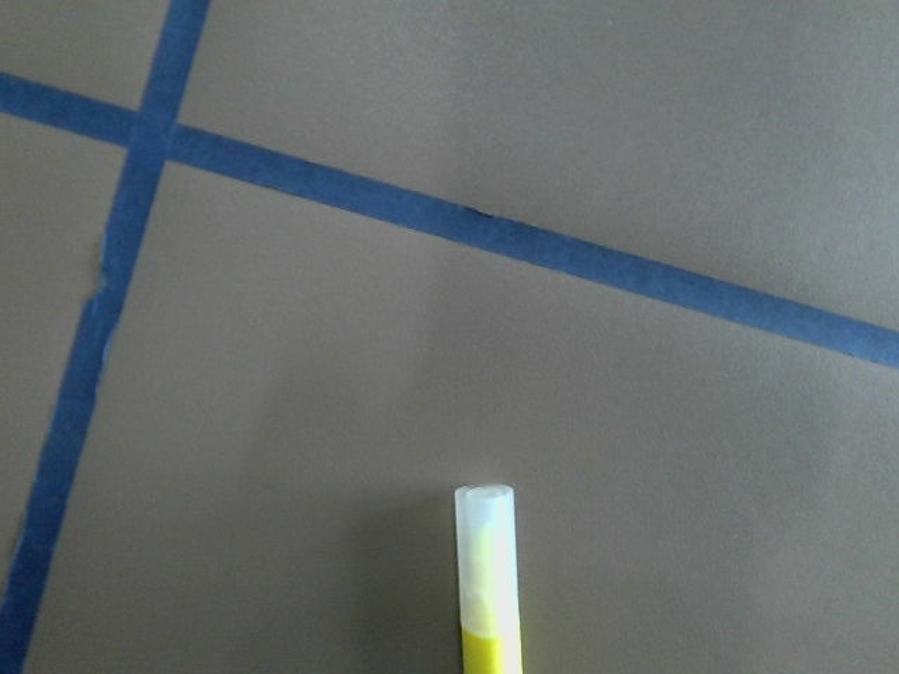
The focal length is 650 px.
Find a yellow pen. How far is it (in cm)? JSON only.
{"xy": [485, 506], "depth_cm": 16.9}
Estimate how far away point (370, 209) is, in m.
0.18
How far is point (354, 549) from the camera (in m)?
0.18
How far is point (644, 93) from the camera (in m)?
0.18
